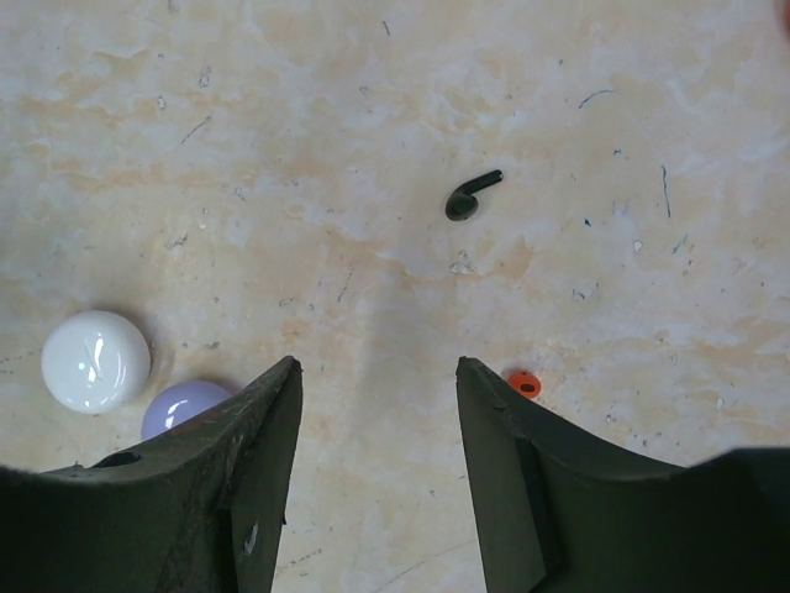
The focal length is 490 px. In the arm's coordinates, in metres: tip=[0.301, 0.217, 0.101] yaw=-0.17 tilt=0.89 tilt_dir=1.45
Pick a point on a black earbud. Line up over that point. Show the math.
Black earbud: pixel (462, 203)
Where the gripper would land: (396, 344)
Offset right in the picture ≈ 0.030 m
Offset up in the picture ≈ 0.066 m
Picture right, in the arm's axes = (cos(yaw), sin(yaw)) = (cos(-0.17), sin(-0.17)) = (0.986, -0.169)
Picture up, in the arm's axes = (-sin(yaw), cos(yaw)) = (0.169, 0.986)
Move = offset right * picture right + offset up * picture up = 0.030 * (0.986, -0.169) + 0.066 * (0.169, 0.986) = (0.041, 0.060) m
Target = tip + move = (0.301, 0.217) + (0.041, 0.060) = (0.342, 0.277) m
Distance to move = sqrt(0.041^2 + 0.060^2) = 0.073 m
Lined up to begin with (within 0.02 m)? 0.073 >= 0.02, so no
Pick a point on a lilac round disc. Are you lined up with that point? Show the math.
Lilac round disc: pixel (185, 400)
Where the gripper would land: (396, 344)
Offset right in the picture ≈ -0.097 m
Offset up in the picture ≈ -0.026 m
Picture right, in the arm's axes = (cos(yaw), sin(yaw)) = (cos(-0.17), sin(-0.17)) = (0.986, -0.169)
Picture up, in the arm's axes = (-sin(yaw), cos(yaw)) = (0.169, 0.986)
Move = offset right * picture right + offset up * picture up = -0.097 * (0.986, -0.169) + (-0.026) * (0.169, 0.986) = (-0.100, -0.009) m
Target = tip + move = (0.301, 0.217) + (-0.100, -0.009) = (0.201, 0.208) m
Distance to move = sqrt((-0.100)^2 + (-0.009)^2) = 0.100 m
Lined up (within 0.02 m)? 0.100 >= 0.02, so no
